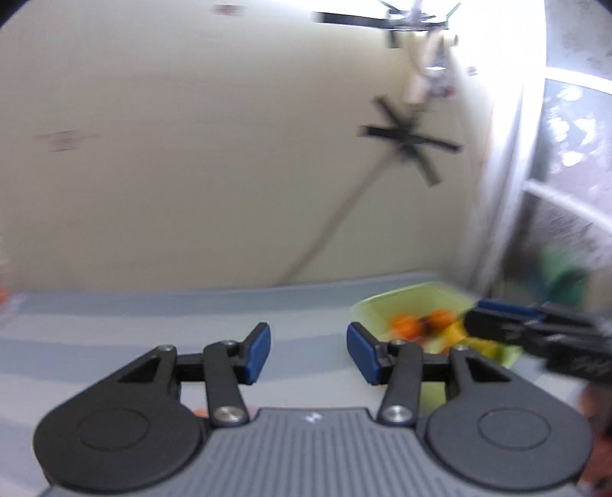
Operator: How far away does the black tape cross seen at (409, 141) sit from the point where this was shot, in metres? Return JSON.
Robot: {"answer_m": 0.413}
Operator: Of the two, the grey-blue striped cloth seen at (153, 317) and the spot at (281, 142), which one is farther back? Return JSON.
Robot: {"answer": "spot at (281, 142)"}
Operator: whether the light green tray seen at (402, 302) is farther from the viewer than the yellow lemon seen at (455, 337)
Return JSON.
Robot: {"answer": true}
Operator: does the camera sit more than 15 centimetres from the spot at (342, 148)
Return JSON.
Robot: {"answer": true}
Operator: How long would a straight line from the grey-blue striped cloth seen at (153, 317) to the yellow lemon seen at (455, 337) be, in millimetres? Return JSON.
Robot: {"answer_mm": 350}
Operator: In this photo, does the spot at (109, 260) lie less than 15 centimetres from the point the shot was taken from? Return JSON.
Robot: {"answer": false}
